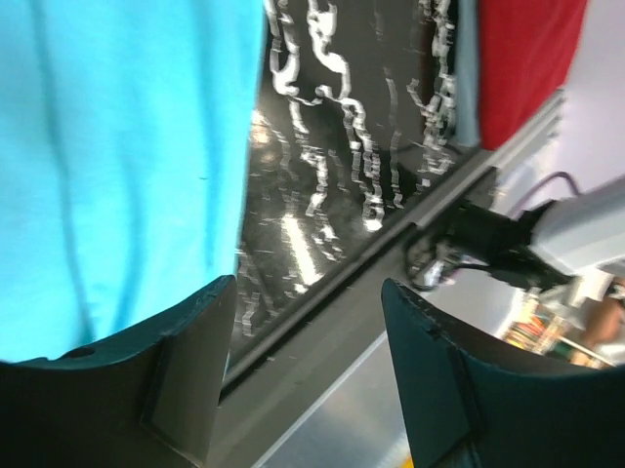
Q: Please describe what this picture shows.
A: A robot's or hand-held gripper's two black fingers are in front of a dark, shiny table with white vein-like markings, with turquoise cloth on the left, something red at the top right and a blurry background with part of some black and white equipment on the right.
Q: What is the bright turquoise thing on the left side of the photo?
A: It is a piece of turquoise fabric with soft folds, possibly a garment.
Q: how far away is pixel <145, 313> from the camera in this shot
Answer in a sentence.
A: In this image, the depth of pixel <145, 313> is roughly 23.8 cm.
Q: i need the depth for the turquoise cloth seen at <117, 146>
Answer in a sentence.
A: From where the picture was taken, the turquoise cloth seen at <117, 146> is about 19.5 cm away.
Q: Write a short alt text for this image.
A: Black gripper fingers near turquoise fabric on a glossy dark table with white veining.
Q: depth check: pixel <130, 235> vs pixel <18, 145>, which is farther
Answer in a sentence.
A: Of pixel <130, 235> and pixel <18, 145>, the one farther from the camera is pixel <130, 235>.
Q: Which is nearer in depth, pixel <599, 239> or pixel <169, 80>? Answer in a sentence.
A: Comparing pixel <599, 239> with pixel <169, 80>, the nearer to the camera is pixel <169, 80>.
